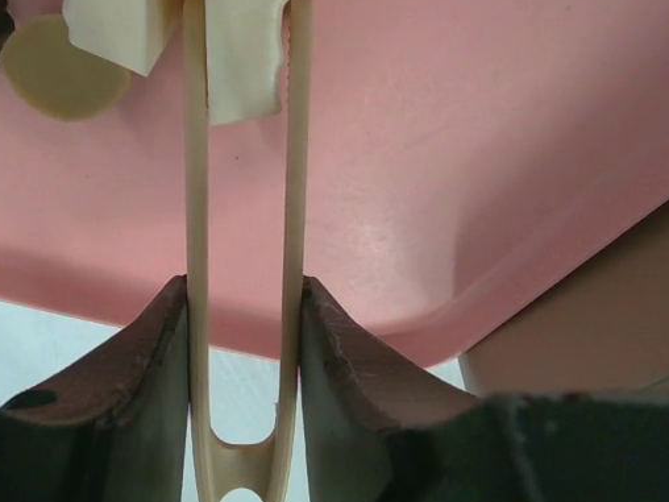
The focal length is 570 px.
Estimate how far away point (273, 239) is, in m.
0.177
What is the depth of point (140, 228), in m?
0.173
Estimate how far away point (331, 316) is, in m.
0.110
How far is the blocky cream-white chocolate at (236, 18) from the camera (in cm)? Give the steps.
True size ~ 1.4 cm
Edge pixels: (205, 20), (283, 17)
Apparent size = sqrt((283 - 205)**2 + (20 - 17)**2) = 78 px
Depth = focal length * true size / apparent size = 570 * 1.4 / 78 = 10.2 cm
